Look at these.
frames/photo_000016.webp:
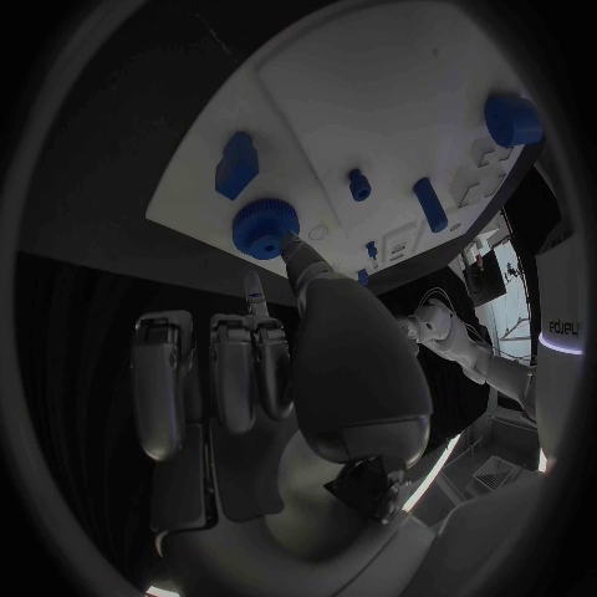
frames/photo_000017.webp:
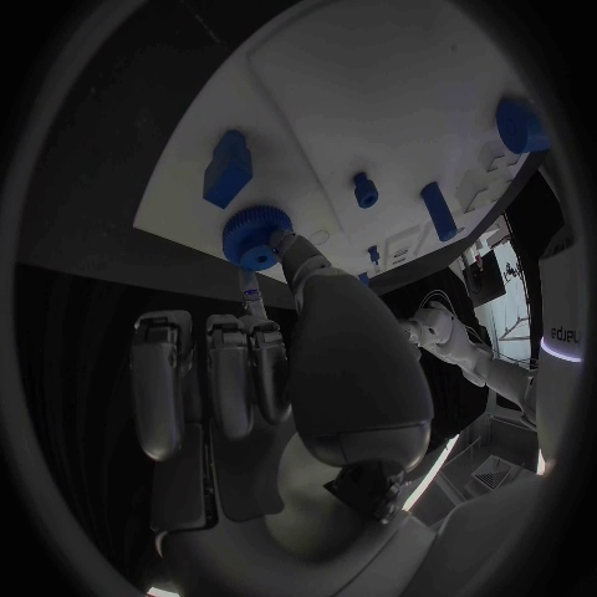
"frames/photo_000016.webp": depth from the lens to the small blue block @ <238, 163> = 6 cm
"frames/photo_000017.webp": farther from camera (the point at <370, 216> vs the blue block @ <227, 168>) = the point at <370, 216>
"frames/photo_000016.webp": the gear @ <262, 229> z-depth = 13 cm
